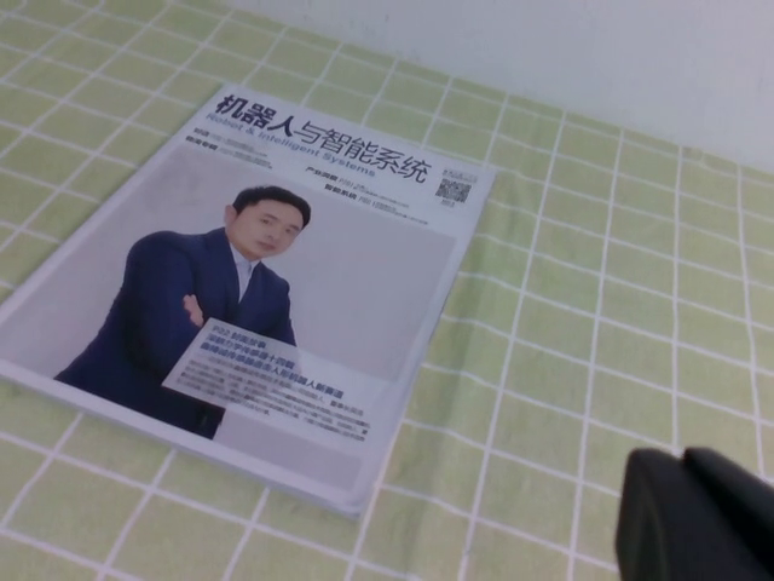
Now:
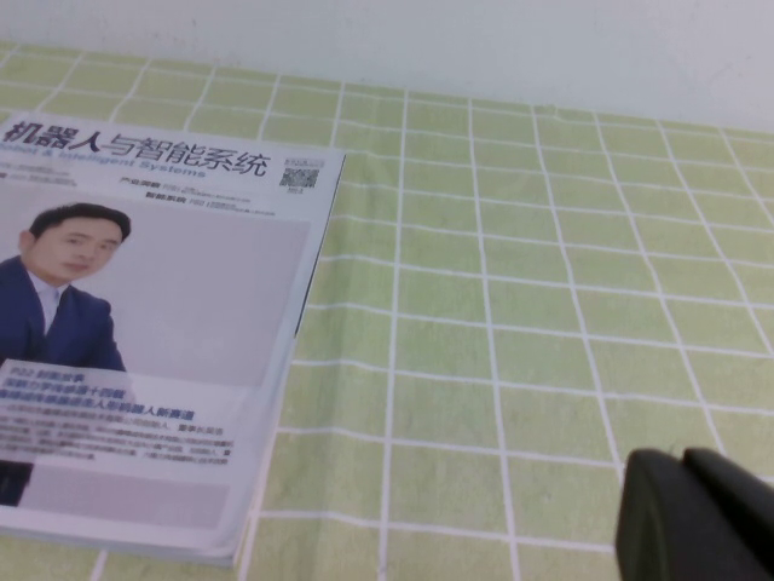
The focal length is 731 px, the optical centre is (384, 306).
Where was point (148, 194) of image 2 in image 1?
[326, 186]
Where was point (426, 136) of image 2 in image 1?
[573, 163]
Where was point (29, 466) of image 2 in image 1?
[222, 410]
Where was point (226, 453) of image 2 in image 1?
[364, 432]
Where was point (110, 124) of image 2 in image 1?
[302, 108]
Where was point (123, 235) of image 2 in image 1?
[304, 222]
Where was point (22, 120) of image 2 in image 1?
[231, 93]
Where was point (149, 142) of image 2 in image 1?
[332, 133]
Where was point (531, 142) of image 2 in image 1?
[671, 186]
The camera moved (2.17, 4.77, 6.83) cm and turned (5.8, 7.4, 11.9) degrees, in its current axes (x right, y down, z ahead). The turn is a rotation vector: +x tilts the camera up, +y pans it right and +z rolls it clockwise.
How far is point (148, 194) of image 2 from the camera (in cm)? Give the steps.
In image 1: (326, 186)
Lens distortion: small
With the camera's turn undone = (326, 186) rotated by (-5.8, -7.4, -11.9) degrees = (215, 283)
Shift in y = 283 - 194 = 89 px
Pixels from centre = 283 - 306 = -23 px
Depth = (focal length * move down - pixels from centre * move ahead) / shift = (731 * 4.77 - (-23) * 6.83) / 89 = (3486.87 - (-157.09)) / 89 = 3643.96 / 89 = 40.9 cm
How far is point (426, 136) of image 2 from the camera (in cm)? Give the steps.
In image 1: (573, 163)
Lens distortion: small
With the camera's turn undone = (573, 163) rotated by (-5.8, -7.4, -11.9) degrees = (449, 216)
Shift in y = 216 - 136 = 80 px
Pixels from centre = 216 - 306 = -90 px
Depth = (focal length * move down - pixels from centre * move ahead) / shift = (731 * 4.77 - (-90) * 6.83) / 80 = (3486.87 - (-614.7)) / 80 = 4101.57 / 80 = 51.3 cm
